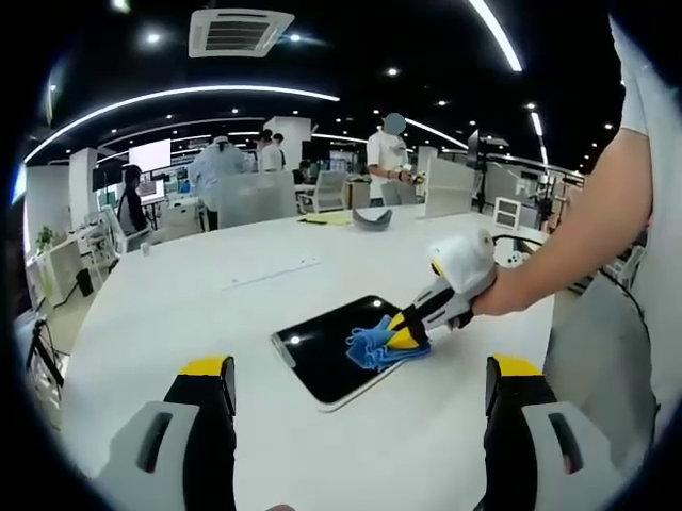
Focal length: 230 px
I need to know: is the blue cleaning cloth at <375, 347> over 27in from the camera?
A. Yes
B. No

B. No

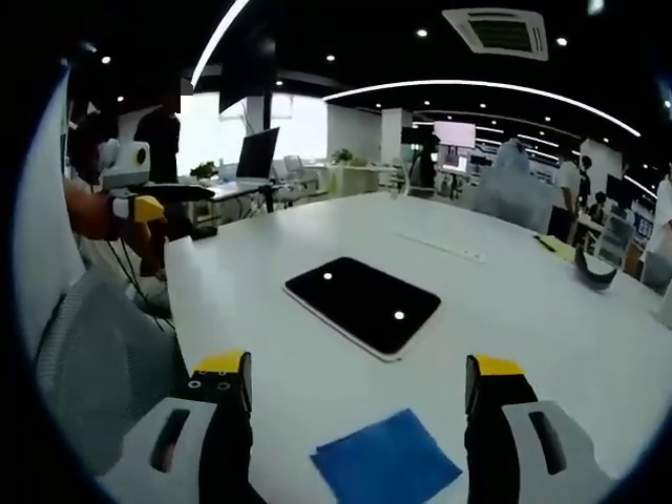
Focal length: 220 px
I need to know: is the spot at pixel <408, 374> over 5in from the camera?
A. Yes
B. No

A. Yes

